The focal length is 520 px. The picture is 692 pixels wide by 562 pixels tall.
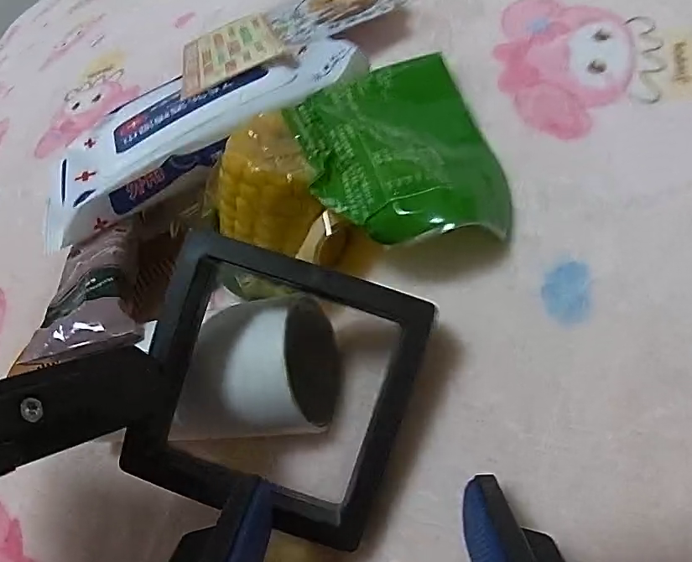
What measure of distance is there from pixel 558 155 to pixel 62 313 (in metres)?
0.179

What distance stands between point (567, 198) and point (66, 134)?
0.995 ft

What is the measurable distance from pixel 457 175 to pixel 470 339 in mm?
49

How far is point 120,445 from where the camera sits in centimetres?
17.4

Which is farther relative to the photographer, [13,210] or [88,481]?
[13,210]

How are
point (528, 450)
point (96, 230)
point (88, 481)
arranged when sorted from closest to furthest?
point (528, 450)
point (88, 481)
point (96, 230)

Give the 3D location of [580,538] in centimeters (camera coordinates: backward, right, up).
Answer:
(-10.4, 5.7, -6.1)

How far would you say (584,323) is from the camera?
12.8 cm

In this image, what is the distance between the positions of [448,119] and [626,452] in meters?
0.122

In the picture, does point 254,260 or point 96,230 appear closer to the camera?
point 254,260

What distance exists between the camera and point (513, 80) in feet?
0.596

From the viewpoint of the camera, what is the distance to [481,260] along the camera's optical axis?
0.492ft

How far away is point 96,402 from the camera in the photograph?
10.7 centimetres

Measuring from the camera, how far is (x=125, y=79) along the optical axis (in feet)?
1.012

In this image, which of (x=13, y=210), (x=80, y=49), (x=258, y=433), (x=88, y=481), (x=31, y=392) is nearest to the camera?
(x=31, y=392)

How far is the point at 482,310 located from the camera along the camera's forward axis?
0.143m

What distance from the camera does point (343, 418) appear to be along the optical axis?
14.4 centimetres

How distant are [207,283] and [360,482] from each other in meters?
0.066

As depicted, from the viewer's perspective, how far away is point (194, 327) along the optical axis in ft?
0.431

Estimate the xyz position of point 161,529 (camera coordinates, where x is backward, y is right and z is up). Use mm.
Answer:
(-150, -63, -81)

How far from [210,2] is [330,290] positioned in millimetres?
300

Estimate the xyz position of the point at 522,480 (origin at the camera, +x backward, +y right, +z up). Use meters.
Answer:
(-0.117, 0.044, -0.049)

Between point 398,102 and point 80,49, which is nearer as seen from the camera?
point 398,102
